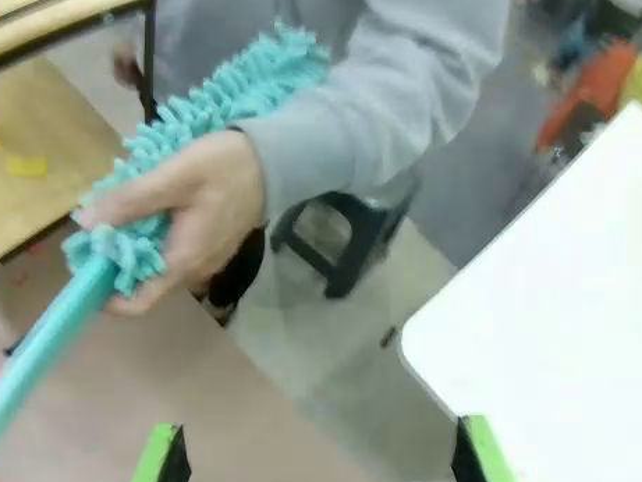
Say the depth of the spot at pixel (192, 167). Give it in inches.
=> 11.3 in
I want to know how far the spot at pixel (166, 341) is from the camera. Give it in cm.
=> 51.9 cm
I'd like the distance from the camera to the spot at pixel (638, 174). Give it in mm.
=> 1002 mm
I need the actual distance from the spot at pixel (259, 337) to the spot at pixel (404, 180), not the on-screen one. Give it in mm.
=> 629 mm
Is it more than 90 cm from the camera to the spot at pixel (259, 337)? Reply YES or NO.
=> YES
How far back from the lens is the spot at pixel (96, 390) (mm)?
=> 468 mm
